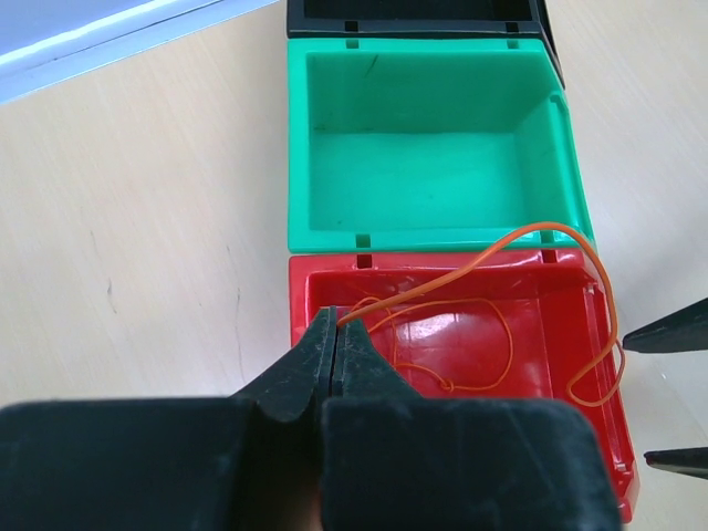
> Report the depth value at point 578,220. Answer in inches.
9.9 inches
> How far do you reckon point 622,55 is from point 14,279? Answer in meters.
0.462 meters
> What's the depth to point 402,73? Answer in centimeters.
24.6 centimeters
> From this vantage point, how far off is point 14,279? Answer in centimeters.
26.6 centimeters
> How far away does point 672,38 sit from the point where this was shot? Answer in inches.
13.6 inches
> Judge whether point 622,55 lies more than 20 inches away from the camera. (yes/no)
no
